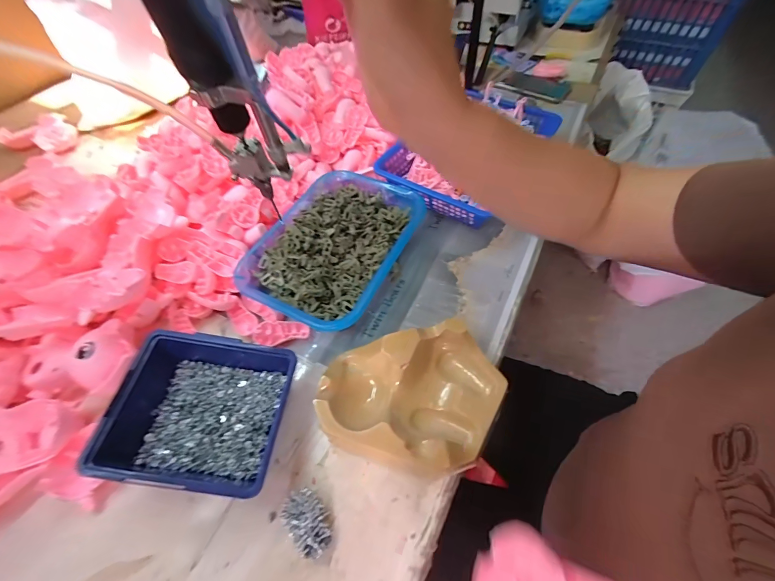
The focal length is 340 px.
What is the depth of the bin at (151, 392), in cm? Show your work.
Opposite edges: (109, 404), (276, 437)
Actual size: about 18.2 cm
Apparent size = sqrt((276 - 109)^2 + (437 - 404)^2) = 170 px
Depth = focal length * actual size / apparent size = 340 * 18.2 / 170 = 36.4 cm
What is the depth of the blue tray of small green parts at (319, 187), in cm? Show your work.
Opposite edges: (376, 180), (286, 316)
Actual size: about 23.8 cm
Apparent size = sqrt((376 - 286)^2 + (316 - 180)^2) = 163 px
Depth = focal length * actual size / apparent size = 340 * 23.8 / 163 = 49.6 cm
